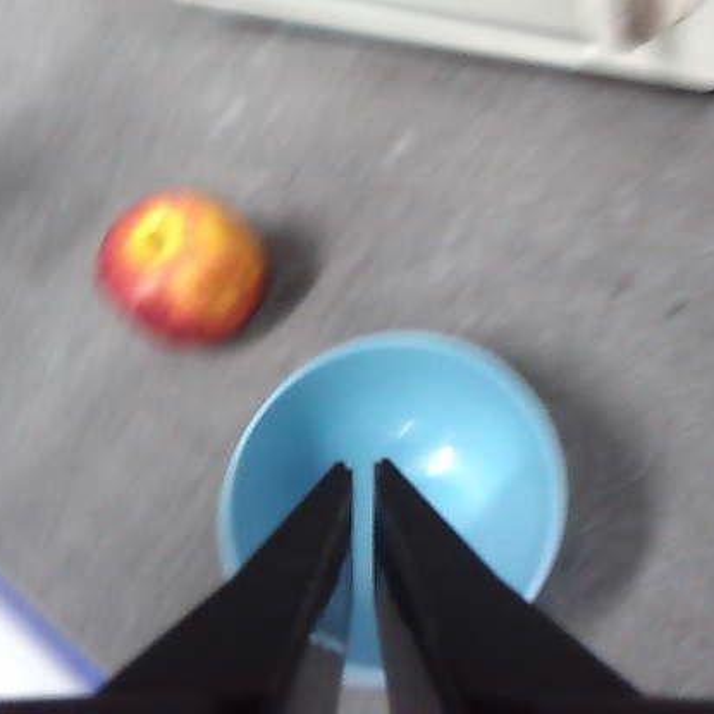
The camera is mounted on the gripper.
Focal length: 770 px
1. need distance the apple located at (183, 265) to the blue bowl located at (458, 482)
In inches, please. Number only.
6.0
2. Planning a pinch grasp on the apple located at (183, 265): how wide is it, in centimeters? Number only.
7.9
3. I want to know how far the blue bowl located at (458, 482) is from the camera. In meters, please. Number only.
0.309
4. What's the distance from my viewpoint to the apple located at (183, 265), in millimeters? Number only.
349
